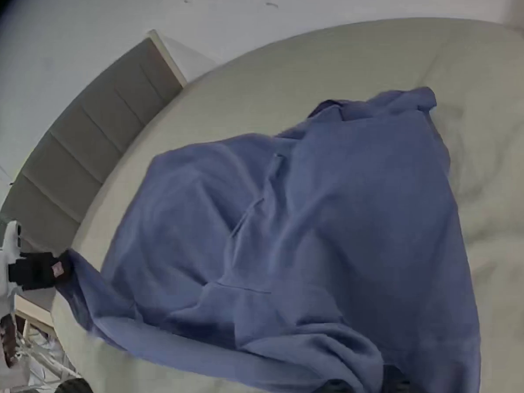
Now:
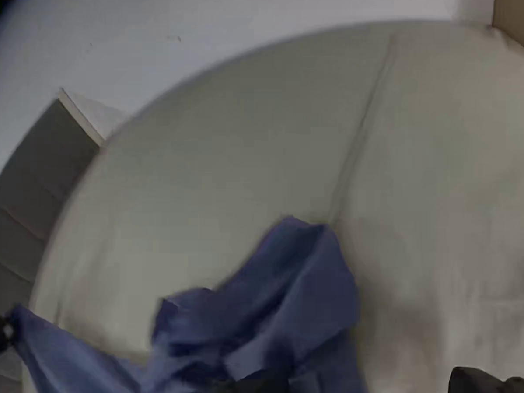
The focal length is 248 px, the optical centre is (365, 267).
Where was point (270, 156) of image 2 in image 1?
[374, 78]
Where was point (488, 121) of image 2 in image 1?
[501, 77]
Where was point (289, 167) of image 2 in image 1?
[387, 82]
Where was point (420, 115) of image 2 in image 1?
[461, 71]
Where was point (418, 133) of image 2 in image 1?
[459, 77]
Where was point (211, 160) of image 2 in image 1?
[330, 79]
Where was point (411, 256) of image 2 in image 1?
[453, 111]
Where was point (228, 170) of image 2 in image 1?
[346, 82]
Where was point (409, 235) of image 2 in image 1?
[452, 105]
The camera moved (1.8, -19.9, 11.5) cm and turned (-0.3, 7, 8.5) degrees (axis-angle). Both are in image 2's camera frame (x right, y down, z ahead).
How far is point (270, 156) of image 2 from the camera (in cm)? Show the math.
Same point in image 1: (374, 78)
Lens distortion: too large to triangulate
Estimated depth ≈ 20.6 cm
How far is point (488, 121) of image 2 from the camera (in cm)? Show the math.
Same point in image 1: (501, 77)
Lens distortion: too large to triangulate
Estimated depth ≈ 19.4 cm
